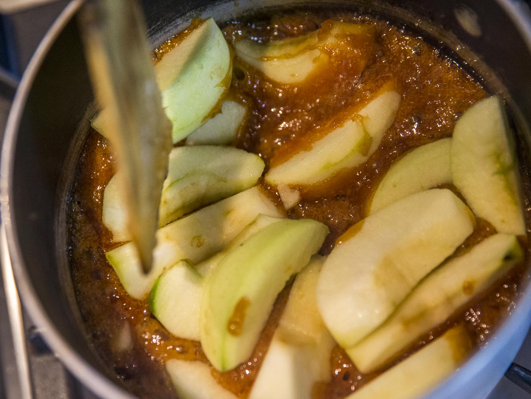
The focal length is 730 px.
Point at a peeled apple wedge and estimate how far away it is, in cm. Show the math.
Position in the image: (439, 299)
Edges: (354, 363), (515, 239)
Size in pixels = √((515 − 354)² + (363 − 239)²) = 203 px
True size ≈ 6.6 cm
Distance from the camera = focal length × true size / size in pixels = 730 × 6.6 / 203 = 23.7 cm
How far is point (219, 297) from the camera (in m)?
0.236
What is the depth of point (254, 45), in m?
0.293
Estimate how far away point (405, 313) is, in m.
0.238
